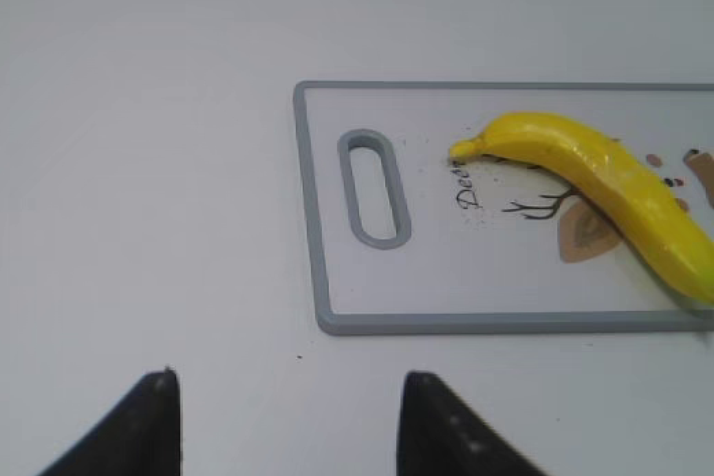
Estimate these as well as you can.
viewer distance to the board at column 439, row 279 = 0.416 m
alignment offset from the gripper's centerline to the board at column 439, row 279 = right by 0.096 m, down by 0.093 m
